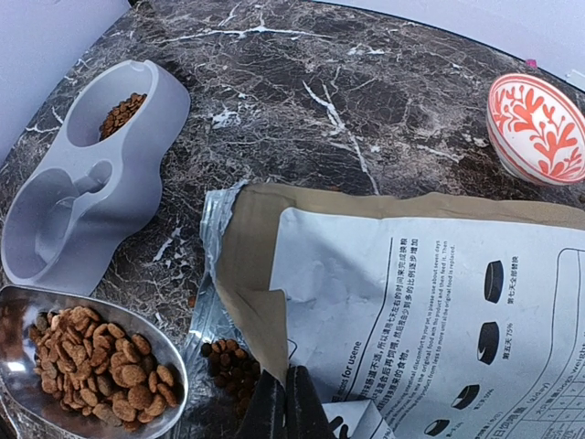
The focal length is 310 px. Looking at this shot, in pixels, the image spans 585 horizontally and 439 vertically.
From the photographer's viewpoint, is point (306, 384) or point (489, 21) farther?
point (489, 21)

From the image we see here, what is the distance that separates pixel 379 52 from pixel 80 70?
1.603 feet

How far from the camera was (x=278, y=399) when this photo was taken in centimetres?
7.6

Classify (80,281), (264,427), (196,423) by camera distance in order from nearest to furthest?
(264,427), (196,423), (80,281)

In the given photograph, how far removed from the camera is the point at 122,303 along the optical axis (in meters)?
0.26

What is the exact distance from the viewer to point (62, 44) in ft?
1.39

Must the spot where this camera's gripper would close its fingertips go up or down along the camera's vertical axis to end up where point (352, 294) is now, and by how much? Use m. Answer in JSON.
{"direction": "up", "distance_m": 0.019}

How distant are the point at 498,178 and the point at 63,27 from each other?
2.373ft

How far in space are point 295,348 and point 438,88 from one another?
0.989 feet

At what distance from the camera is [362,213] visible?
0.15 meters

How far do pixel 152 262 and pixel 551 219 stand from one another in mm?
293

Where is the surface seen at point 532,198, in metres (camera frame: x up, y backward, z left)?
(0.021, -0.228, -0.232)

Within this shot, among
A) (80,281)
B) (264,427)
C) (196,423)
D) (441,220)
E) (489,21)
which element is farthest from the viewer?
(489,21)

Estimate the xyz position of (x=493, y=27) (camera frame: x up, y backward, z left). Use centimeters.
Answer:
(25.6, -29.8, -27.9)

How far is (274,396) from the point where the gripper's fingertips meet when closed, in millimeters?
21

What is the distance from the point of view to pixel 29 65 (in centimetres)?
38.9

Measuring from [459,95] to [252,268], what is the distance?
291 millimetres

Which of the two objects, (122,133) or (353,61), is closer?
(122,133)

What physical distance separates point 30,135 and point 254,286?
0.52 meters

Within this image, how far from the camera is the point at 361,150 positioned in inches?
10.78

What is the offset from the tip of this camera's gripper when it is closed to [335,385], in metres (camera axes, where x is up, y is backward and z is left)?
(-0.016, -0.022, -0.021)

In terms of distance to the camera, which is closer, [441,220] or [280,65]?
[441,220]

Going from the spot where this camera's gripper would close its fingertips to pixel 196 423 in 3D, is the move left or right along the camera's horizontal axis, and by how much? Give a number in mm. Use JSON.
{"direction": "left", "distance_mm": 67}

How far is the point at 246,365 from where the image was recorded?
205 mm

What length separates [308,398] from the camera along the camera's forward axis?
2.84 inches

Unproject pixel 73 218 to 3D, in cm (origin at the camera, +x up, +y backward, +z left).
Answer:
(0.2, -24.0, 19.0)

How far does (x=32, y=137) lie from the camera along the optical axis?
1.281ft
